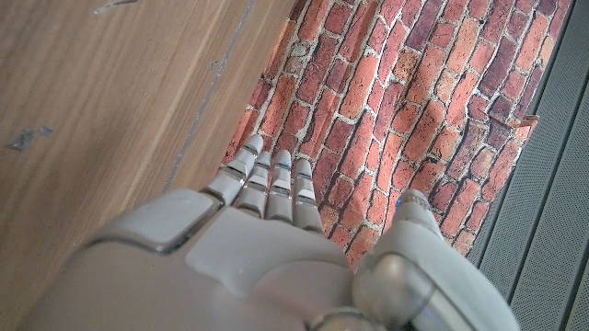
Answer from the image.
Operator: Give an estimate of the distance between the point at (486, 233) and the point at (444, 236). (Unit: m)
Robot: About 0.871 meters
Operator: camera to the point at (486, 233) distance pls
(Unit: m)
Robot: About 1.234 meters
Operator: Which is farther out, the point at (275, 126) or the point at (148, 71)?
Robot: The point at (275, 126)
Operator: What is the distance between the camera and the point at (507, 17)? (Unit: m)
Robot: About 0.653 meters
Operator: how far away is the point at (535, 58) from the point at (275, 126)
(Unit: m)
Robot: About 0.859 meters
